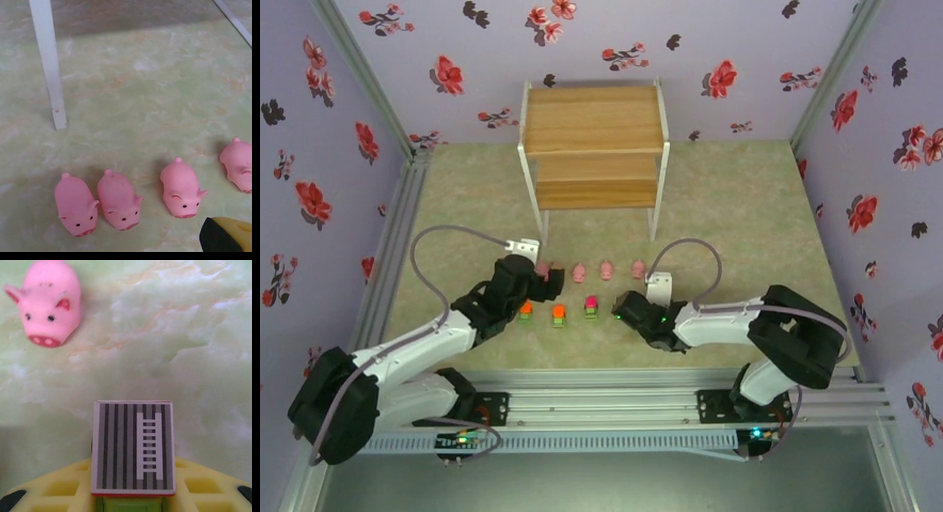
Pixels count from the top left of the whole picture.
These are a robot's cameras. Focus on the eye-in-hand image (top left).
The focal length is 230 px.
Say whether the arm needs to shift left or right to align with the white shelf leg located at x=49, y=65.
left
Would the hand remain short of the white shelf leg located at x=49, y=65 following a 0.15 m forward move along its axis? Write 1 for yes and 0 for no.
0
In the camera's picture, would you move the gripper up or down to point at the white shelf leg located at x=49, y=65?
up
